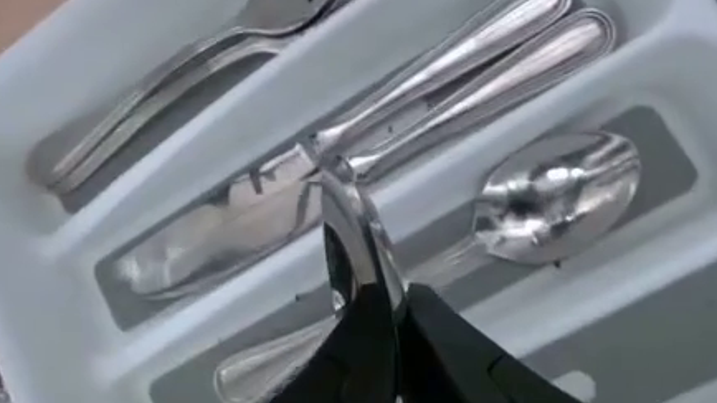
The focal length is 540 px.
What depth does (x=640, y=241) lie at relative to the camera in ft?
0.574

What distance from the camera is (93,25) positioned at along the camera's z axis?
0.204 meters

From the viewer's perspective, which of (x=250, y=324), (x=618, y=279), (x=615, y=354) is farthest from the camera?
(x=250, y=324)

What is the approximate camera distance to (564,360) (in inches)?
7.53

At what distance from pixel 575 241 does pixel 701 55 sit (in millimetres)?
66

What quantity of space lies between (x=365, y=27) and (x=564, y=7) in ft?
0.238

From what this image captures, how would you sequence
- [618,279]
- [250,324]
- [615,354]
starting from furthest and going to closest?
[250,324] > [615,354] > [618,279]

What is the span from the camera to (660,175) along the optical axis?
0.179 meters

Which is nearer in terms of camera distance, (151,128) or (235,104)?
(235,104)

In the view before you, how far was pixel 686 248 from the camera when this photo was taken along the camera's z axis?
0.158 meters

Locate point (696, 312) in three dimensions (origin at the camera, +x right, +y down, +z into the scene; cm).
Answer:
(11.5, 3.8, 18.4)

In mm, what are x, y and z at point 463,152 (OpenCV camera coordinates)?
(34, -16, 176)

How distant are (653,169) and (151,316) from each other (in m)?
0.205

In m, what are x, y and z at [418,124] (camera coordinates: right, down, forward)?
(0.023, -0.029, 0.206)

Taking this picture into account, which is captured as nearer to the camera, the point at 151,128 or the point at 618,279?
the point at 618,279

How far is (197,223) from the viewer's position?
227 millimetres

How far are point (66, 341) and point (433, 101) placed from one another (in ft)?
0.583

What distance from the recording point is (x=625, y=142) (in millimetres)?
172

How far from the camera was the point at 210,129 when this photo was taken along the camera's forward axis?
202 millimetres

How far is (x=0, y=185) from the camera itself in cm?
23.1

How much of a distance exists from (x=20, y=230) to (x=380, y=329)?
210mm

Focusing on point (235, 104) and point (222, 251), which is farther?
point (222, 251)

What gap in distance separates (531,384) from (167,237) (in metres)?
0.196
